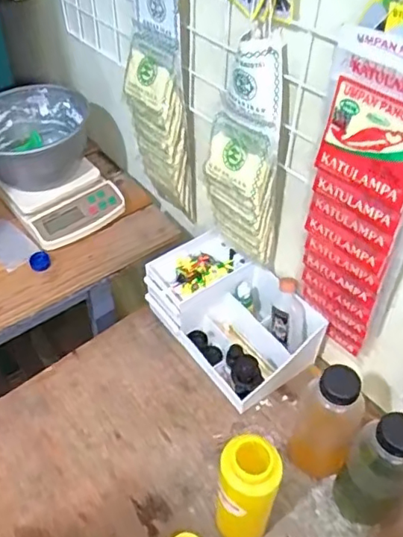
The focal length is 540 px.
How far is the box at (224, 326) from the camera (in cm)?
79.2
